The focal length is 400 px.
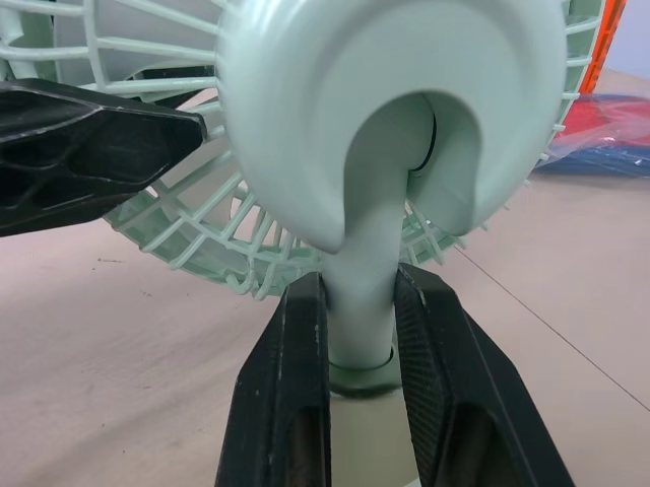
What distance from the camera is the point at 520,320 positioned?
235 millimetres

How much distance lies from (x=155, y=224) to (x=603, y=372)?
0.23m

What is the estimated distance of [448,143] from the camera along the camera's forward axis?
6.5 cm

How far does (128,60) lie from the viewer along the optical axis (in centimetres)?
8.0

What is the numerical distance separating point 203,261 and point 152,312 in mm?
194

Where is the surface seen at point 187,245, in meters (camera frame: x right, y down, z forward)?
(-0.036, 0.000, 0.102)

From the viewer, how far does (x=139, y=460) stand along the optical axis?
0.647 feet

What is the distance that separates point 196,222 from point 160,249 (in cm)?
1.1

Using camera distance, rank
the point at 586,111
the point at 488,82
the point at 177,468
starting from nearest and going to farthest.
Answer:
the point at 488,82 → the point at 177,468 → the point at 586,111

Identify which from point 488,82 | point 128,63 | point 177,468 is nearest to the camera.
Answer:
point 488,82

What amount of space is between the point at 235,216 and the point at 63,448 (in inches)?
7.65

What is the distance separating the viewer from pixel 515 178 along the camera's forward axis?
63mm

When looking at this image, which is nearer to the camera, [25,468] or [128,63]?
[128,63]

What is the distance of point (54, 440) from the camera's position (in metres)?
0.21

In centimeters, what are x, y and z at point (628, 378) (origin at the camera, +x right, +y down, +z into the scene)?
(15.3, 6.9, 20.0)

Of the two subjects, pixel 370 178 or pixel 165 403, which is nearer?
pixel 370 178

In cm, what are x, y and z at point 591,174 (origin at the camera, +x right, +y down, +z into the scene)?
(21.8, -5.8, 32.5)

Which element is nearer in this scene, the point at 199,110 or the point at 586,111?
the point at 199,110

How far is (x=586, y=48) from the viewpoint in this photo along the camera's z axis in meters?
0.10

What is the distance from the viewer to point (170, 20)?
0.07 metres

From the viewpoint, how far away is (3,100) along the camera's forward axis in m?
0.07

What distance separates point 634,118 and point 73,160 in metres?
0.42
